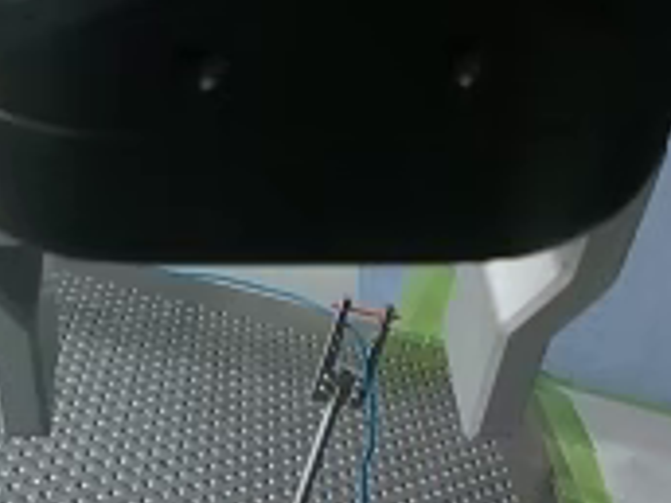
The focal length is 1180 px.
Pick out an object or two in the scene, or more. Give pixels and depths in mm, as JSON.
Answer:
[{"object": "clip post", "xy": [317, 458], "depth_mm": 691}]

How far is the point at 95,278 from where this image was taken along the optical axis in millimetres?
1005

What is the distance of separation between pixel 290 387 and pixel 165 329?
116mm

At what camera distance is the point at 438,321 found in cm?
112.3

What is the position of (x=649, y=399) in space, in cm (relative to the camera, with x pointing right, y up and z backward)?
(31.4, -15.2, -124.8)

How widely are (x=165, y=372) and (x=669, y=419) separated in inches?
18.97

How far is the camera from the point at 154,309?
978 millimetres

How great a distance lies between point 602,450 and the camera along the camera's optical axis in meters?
0.990

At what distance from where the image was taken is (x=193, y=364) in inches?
35.70

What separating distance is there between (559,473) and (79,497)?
0.396 m

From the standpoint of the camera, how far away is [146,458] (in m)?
0.755

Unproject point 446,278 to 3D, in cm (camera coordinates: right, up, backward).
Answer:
(10.0, -2.6, -111.2)

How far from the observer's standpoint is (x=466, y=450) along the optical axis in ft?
2.986

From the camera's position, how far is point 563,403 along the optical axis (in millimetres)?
1058
